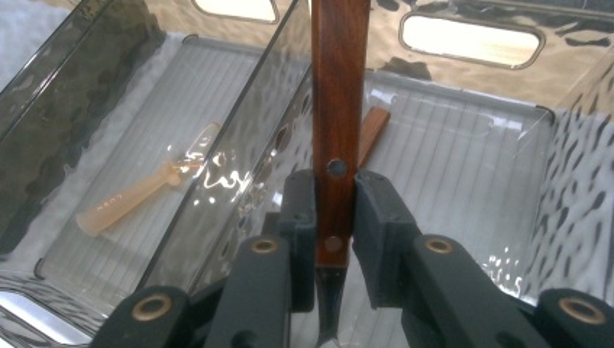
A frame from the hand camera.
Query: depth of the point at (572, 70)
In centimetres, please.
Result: About 19.1 cm from the camera.
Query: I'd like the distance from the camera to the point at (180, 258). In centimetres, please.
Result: Maybe 16.8 cm.
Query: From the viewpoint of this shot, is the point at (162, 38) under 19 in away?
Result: Yes.
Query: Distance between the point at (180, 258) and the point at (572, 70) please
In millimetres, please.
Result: I'd say 255 mm.
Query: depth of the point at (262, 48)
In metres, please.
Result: Estimated at 0.297 m.
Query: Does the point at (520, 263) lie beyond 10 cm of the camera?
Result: Yes.
